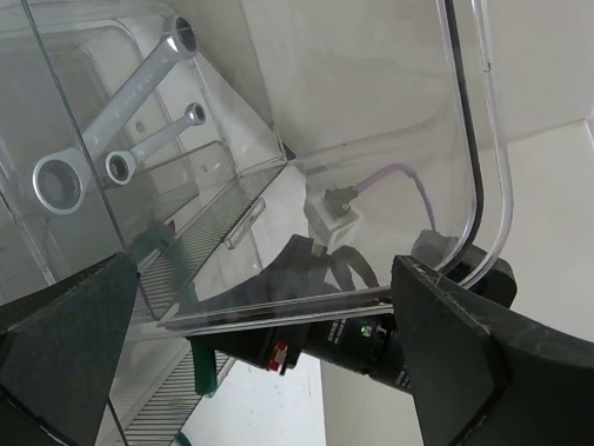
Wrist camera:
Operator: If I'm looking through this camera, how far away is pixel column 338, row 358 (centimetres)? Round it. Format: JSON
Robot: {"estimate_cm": 34}
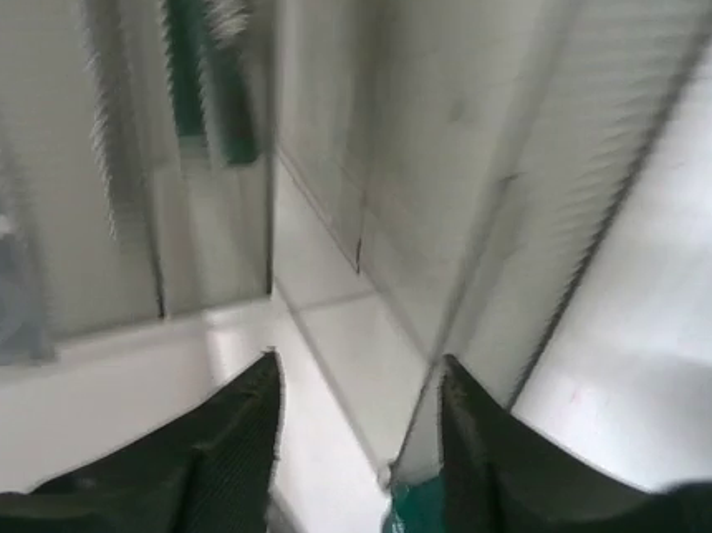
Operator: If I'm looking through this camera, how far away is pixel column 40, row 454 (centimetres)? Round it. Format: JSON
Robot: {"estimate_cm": 87}
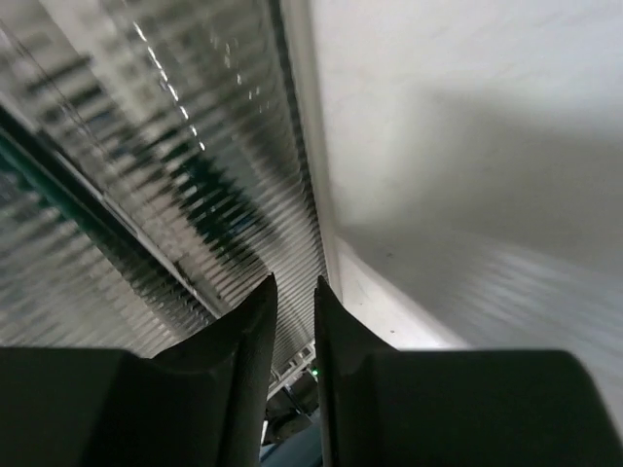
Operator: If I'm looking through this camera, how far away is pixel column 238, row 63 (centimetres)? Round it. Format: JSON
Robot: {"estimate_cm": 10}
